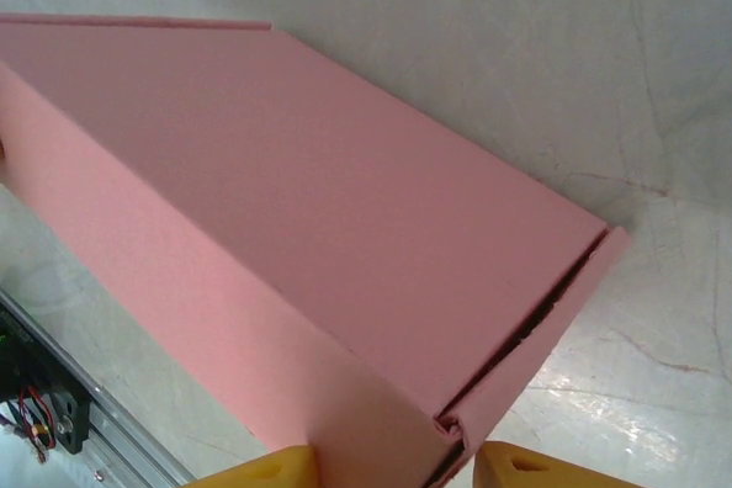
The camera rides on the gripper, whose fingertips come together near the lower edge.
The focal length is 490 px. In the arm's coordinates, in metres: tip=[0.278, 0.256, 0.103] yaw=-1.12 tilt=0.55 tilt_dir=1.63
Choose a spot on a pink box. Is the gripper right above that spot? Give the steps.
Pink box: pixel (360, 279)
Spot straight below the gripper: (396, 470)
Gap right in the picture: about -0.008 m
Gap up in the picture: about 0.037 m
Picture right, in the arm's axes = (cos(yaw), sin(yaw)) = (cos(-1.12), sin(-1.12)) = (0.436, -0.900)
Picture up, in the arm's axes = (-sin(yaw), cos(yaw)) = (0.900, 0.436)
Move = gap right * picture right + gap up * picture up = -0.008 * (0.436, -0.900) + 0.037 * (0.900, 0.436) = (0.030, 0.023) m
Target = tip + move = (0.278, 0.256) + (0.030, 0.023) = (0.308, 0.279) m
Distance to move = sqrt(0.030^2 + 0.023^2) = 0.038 m
Lined up (within 0.02 m)? 0.038 >= 0.02, so no
